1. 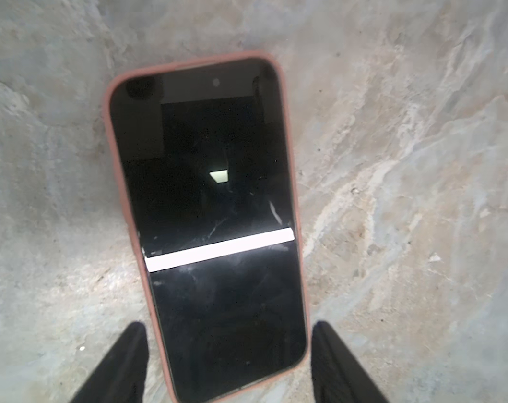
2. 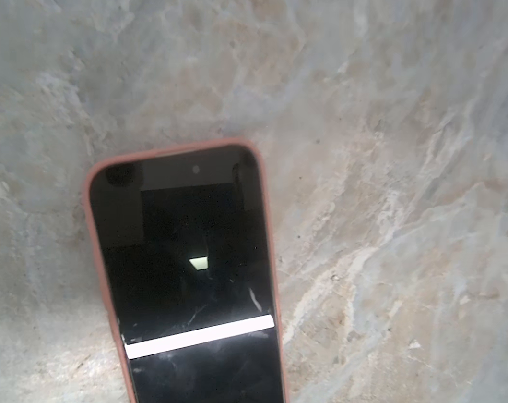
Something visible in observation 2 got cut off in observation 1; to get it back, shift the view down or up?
up
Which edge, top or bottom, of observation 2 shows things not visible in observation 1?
top
